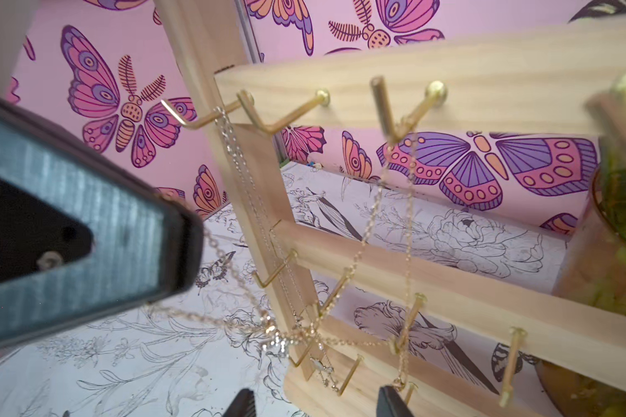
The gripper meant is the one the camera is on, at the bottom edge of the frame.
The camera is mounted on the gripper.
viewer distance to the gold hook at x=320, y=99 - 10.1 centimetres.
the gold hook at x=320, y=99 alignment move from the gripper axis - Right: 0.1 centimetres and up: 8.6 centimetres.
